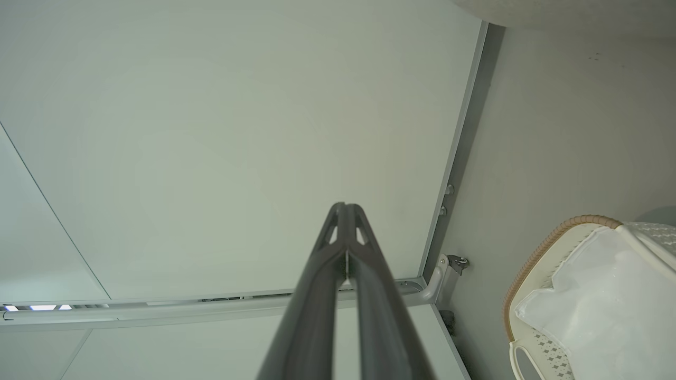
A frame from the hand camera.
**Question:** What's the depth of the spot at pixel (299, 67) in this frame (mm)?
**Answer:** 612 mm.

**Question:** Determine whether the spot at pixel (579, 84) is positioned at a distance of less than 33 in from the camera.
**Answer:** Yes.

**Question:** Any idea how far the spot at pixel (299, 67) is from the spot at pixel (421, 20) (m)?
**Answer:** 0.298 m.

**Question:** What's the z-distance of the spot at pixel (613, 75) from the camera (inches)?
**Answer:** 15.5 in.

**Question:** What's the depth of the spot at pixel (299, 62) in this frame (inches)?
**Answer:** 23.9 in.

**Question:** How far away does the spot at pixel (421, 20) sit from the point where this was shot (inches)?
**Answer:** 22.9 in.

